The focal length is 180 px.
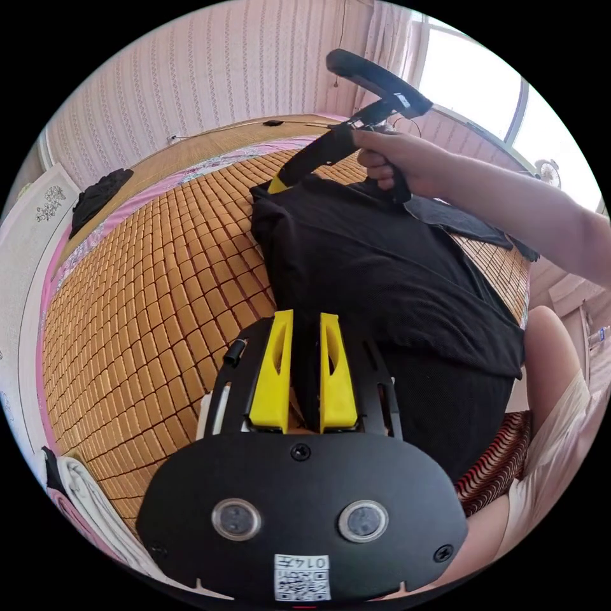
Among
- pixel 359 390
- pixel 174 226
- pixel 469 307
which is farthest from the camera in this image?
pixel 174 226

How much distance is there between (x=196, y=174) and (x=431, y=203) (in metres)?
0.709

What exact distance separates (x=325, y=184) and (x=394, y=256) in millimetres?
218

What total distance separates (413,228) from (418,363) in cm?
27.2

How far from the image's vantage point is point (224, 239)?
0.272 m

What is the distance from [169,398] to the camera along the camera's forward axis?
0.544 ft

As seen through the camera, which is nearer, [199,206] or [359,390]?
[359,390]

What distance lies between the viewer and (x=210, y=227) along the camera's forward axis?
28.4 cm

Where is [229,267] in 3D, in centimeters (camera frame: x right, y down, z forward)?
(-11.7, -6.6, 24.8)

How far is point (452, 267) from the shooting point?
27.5 cm

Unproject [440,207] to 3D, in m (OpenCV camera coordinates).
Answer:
(0.372, -0.296, 0.374)

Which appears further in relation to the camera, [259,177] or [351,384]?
[259,177]

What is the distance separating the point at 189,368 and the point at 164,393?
0.050 metres

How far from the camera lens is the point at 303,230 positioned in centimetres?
27.8

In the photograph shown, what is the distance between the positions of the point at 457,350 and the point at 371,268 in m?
0.181

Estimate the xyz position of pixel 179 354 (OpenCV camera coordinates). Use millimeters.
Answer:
(-162, 53, 190)

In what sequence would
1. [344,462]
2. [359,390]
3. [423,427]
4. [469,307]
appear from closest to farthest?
1. [344,462]
2. [359,390]
3. [423,427]
4. [469,307]

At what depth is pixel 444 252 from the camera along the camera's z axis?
0.290 meters

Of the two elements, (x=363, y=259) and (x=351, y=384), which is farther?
(x=363, y=259)

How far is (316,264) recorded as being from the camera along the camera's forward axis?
25.0 cm

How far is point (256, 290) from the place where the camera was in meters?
0.232

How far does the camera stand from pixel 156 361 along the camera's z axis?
18.2cm
